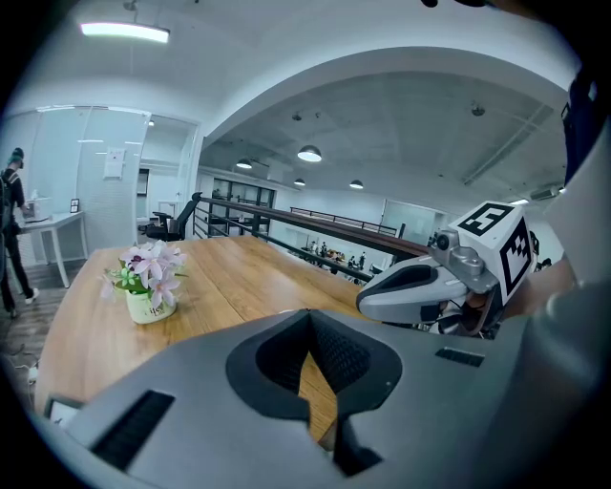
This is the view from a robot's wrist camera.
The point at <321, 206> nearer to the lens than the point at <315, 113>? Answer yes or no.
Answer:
No
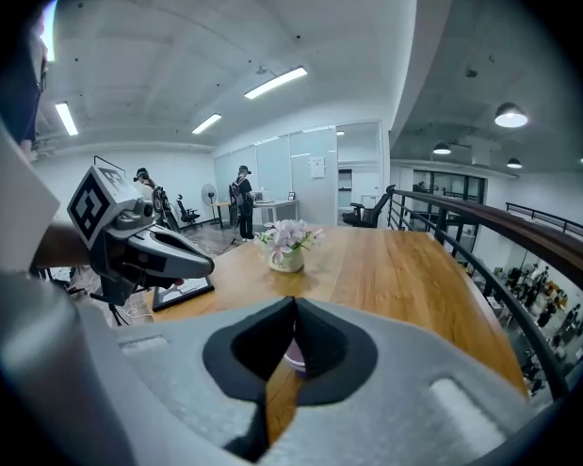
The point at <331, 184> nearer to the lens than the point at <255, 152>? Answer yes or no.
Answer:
Yes
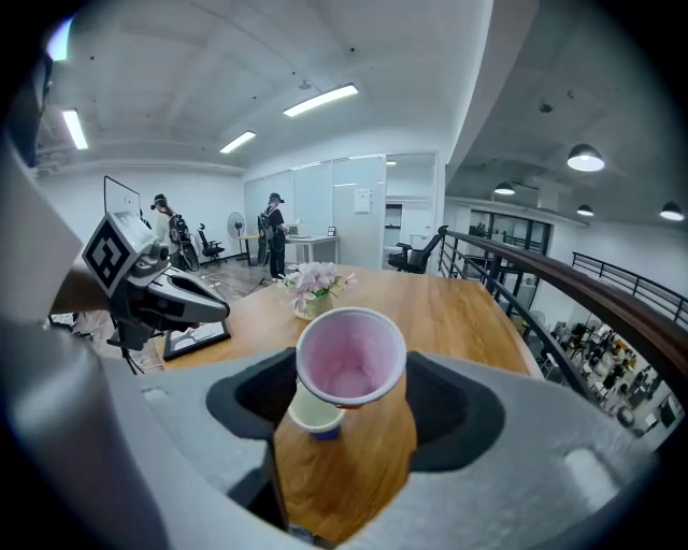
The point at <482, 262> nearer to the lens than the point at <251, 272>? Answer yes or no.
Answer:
No
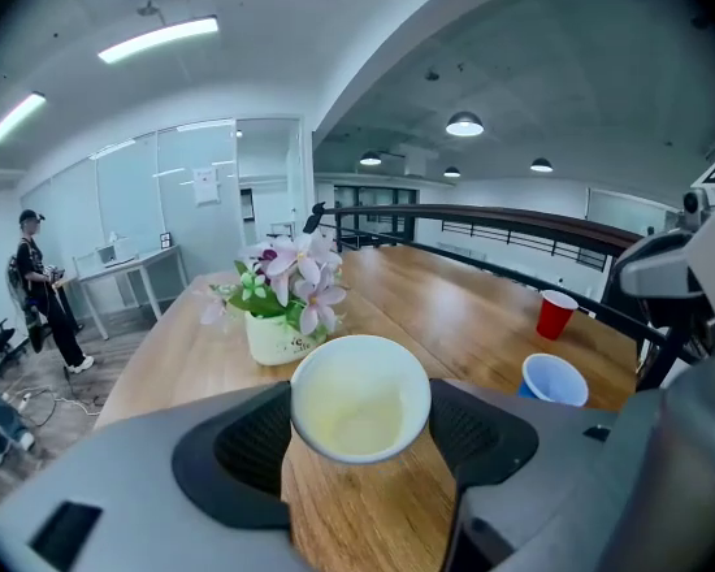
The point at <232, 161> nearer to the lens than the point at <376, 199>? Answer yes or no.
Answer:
Yes
